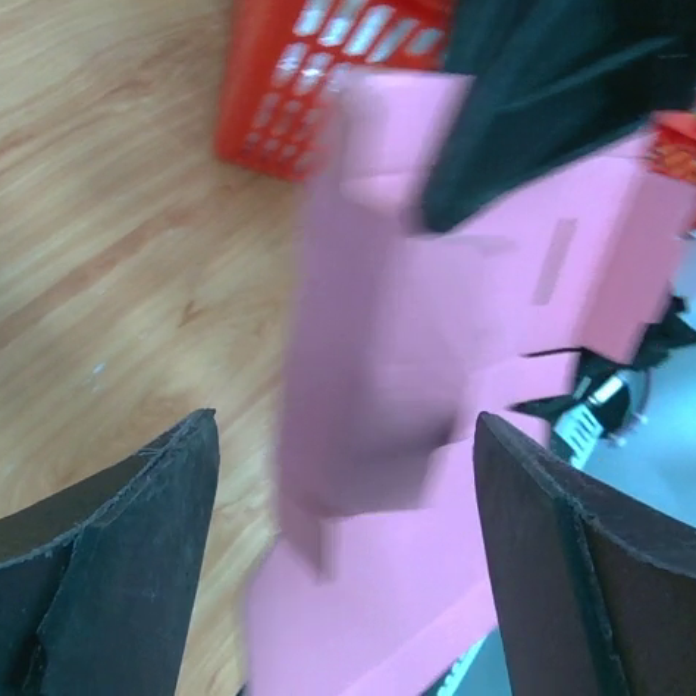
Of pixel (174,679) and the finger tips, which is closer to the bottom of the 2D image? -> pixel (174,679)
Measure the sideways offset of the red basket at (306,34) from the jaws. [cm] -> left by 2.5 cm
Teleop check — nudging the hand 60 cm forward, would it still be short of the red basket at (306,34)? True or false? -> false
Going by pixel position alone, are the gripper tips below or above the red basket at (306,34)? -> below
